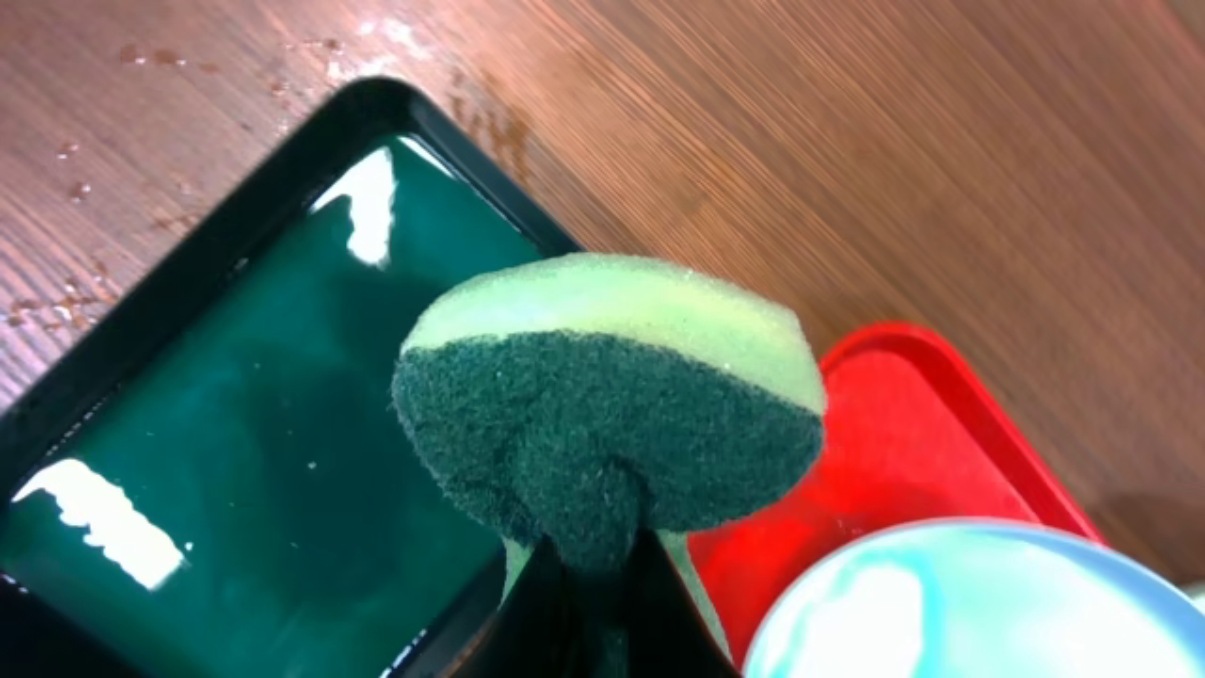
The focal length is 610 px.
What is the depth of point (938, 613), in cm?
29.9
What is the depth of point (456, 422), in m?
0.084
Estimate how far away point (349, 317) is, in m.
0.274
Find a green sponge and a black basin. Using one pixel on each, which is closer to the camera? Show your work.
Green sponge: at (612, 403), depth ≈ 8.0 cm
Black basin: at (208, 434), depth ≈ 26.4 cm
Compare the depths: 8.0 < 26.4
Closer: green sponge
